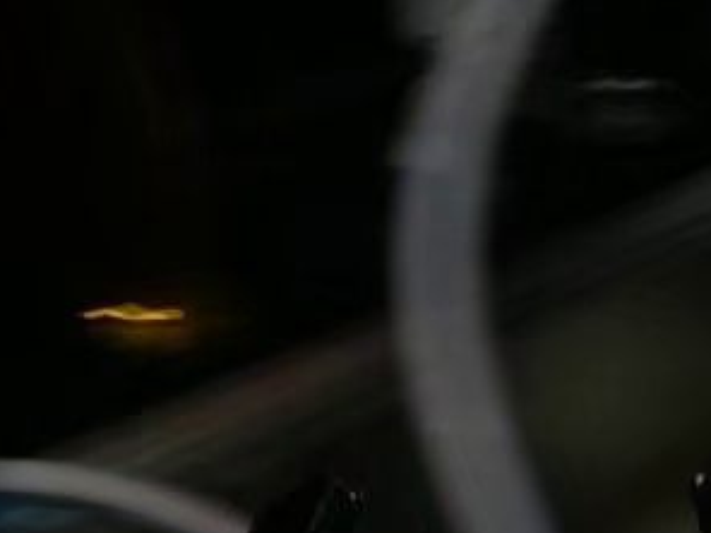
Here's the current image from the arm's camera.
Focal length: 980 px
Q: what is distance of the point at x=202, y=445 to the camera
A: roughly 35.9 centimeters
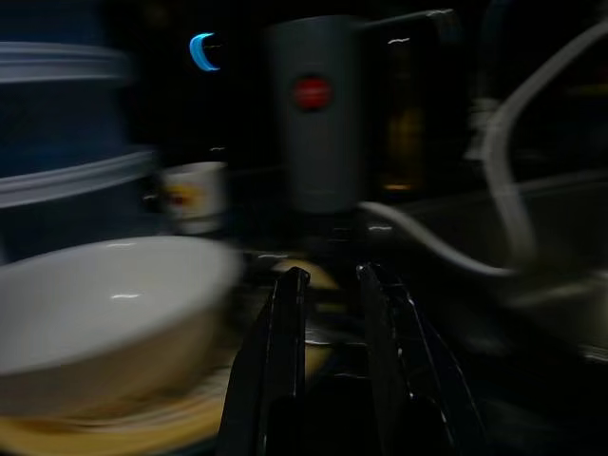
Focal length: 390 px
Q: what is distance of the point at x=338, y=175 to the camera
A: roughly 50.8 centimeters
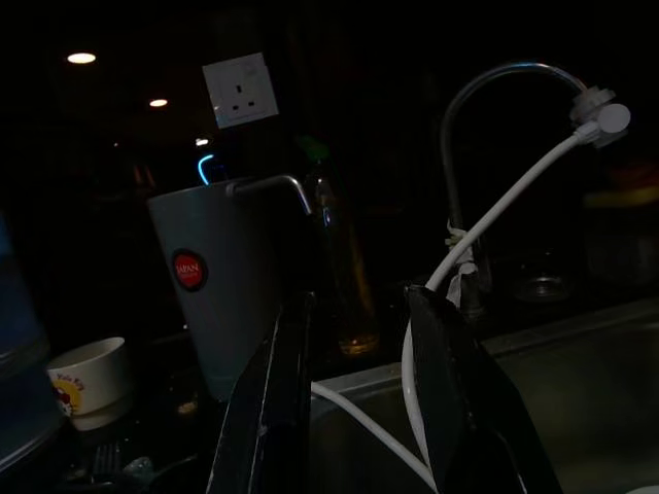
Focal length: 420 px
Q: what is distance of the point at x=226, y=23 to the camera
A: roughly 53.0 centimeters
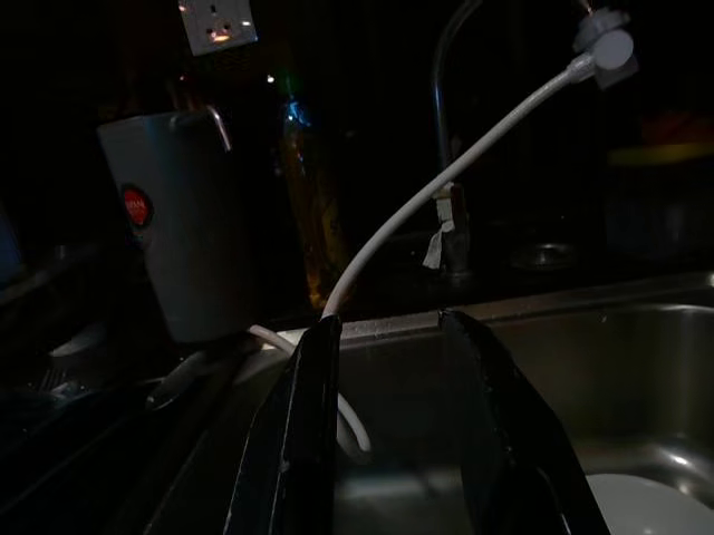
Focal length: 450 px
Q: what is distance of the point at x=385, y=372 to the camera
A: roughly 49.8 centimeters
